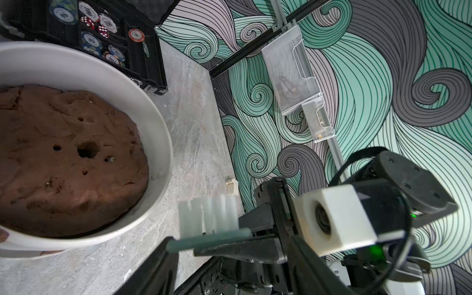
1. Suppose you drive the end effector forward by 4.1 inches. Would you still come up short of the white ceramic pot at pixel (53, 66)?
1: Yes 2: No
1: Yes
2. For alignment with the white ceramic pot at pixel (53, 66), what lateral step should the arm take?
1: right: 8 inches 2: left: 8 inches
2: left: 8 inches
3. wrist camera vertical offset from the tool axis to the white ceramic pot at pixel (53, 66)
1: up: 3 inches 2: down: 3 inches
1: up: 3 inches
